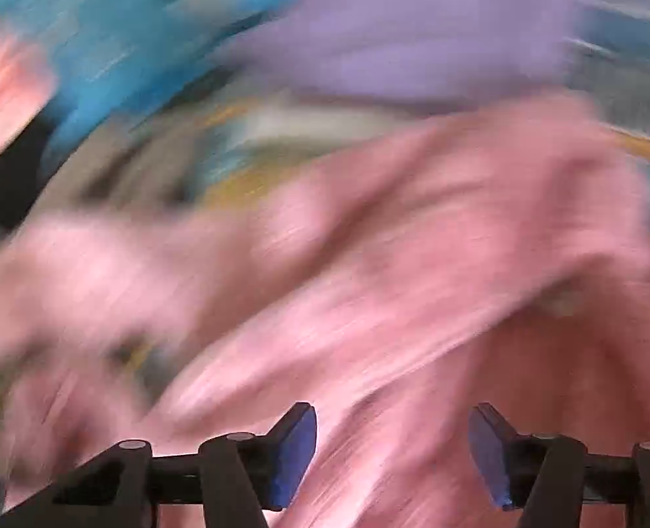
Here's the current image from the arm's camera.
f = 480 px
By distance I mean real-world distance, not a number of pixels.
the point at column 441, row 209 to the point at column 362, row 384 dist ... 10 cm
the point at column 362, row 384 distance from lens ... 21 cm
depth of the point at column 315, row 384 ... 22 cm
